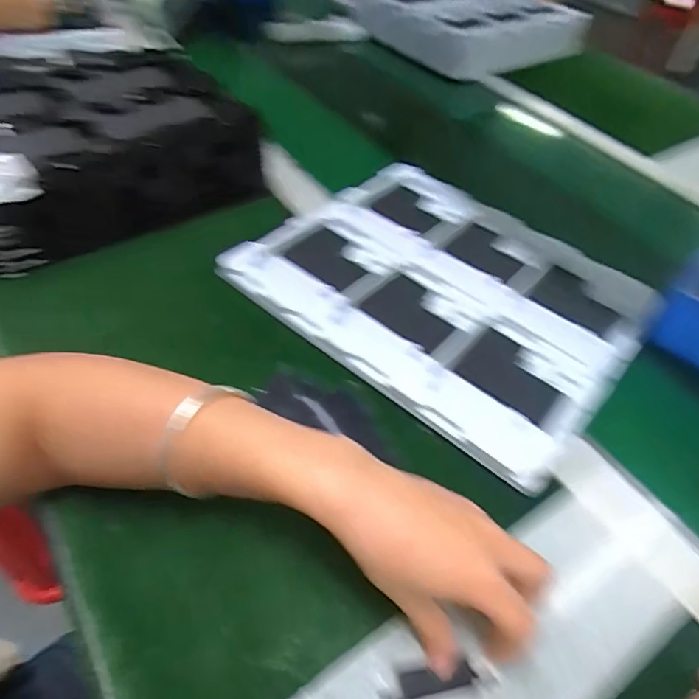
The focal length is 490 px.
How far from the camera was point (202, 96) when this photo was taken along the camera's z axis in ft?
1.810

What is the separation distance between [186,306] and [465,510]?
0.996 feet

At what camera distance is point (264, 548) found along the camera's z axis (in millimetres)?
303

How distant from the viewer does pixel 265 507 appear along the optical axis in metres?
0.318

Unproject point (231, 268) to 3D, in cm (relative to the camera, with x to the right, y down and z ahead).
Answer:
(-10.5, -7.2, 44.8)

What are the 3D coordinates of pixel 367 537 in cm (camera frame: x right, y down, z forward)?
(0.9, 9.3, 24.1)

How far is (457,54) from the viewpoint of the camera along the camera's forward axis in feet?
3.339

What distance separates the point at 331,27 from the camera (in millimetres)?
978

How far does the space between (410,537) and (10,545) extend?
3.067ft

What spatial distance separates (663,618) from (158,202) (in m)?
0.509

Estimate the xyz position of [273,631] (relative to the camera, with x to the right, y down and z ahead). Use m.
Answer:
(-0.042, 0.157, 0.272)

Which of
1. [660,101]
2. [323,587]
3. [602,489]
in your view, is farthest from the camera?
[660,101]

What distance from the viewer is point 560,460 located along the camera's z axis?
0.350 metres

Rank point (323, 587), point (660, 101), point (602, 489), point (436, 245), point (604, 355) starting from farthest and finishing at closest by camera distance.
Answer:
point (660, 101), point (436, 245), point (604, 355), point (602, 489), point (323, 587)

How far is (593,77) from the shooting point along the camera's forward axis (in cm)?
94.8

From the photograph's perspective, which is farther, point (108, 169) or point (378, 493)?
point (108, 169)

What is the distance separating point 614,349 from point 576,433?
10.8 cm

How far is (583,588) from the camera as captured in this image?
0.981 ft

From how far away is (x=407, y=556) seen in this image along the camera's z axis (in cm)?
23.5

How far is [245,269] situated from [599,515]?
1.132 feet

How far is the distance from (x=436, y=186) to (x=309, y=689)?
0.516m

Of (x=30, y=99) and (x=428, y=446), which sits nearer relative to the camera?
(x=428, y=446)

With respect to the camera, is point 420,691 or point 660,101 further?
point 660,101
